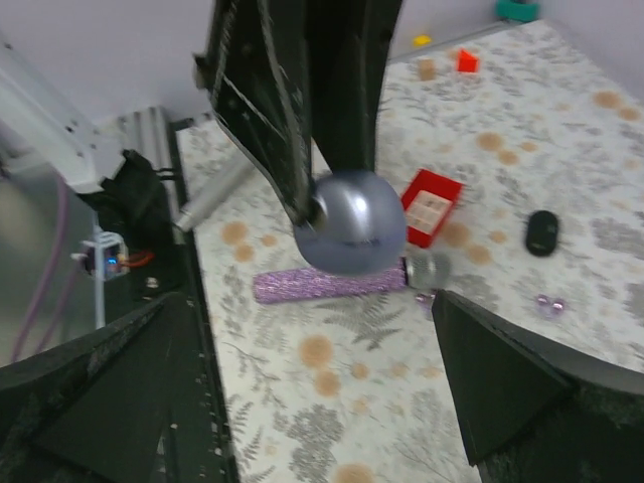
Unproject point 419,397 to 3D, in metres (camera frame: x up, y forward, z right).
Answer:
(-0.169, 0.468, 0.104)

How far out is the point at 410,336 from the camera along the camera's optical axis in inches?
19.95

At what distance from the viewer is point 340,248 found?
0.595 ft

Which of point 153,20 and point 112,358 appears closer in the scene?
point 112,358

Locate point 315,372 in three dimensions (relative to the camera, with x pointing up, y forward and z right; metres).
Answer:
(-0.150, 0.496, -0.008)

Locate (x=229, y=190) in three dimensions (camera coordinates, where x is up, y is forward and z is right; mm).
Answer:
(77, 659, -140)

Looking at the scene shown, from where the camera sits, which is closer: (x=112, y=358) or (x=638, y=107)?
(x=112, y=358)

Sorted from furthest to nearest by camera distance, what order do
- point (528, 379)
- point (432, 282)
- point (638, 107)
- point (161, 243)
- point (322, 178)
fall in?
point (638, 107) > point (161, 243) > point (432, 282) > point (322, 178) > point (528, 379)

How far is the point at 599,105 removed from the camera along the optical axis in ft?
2.215

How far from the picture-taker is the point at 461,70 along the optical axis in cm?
76.1

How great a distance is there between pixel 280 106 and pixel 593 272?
48.8 cm

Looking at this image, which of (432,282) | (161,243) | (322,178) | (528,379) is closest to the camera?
(528,379)

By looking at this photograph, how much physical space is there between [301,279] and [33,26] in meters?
0.569

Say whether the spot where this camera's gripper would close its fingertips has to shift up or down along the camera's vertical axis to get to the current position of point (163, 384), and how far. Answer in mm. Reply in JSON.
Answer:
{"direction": "down", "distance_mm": 21}

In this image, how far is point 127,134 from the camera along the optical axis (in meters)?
0.776

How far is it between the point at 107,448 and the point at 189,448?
42.8 centimetres

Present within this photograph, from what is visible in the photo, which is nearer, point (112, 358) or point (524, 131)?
point (112, 358)

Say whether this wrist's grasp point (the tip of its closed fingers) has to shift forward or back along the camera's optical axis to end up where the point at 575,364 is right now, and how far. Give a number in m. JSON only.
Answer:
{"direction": "back", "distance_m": 0.066}

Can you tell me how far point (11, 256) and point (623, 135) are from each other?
0.928 meters

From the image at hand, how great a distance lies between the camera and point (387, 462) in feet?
1.433

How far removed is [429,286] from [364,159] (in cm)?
34.0

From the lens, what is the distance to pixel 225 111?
0.712 ft

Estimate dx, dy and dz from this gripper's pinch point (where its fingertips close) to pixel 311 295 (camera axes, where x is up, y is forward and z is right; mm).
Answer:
(-45, 381, -9)

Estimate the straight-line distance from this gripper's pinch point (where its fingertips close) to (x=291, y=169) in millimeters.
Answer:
68

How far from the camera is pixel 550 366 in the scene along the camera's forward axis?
8.1cm

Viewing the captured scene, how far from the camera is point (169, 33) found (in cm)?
72.2

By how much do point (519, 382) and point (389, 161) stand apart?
1.958 feet
